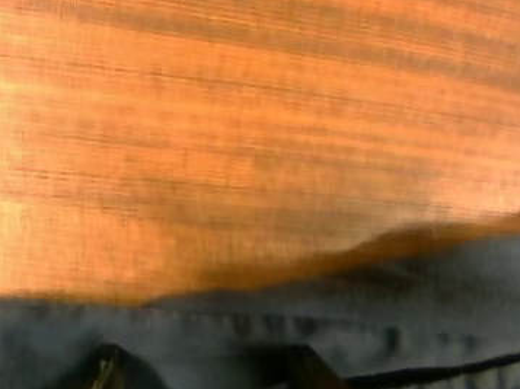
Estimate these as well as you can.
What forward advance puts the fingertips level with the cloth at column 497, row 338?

approximately 2.6 centimetres

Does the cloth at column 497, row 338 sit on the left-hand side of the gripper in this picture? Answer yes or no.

no

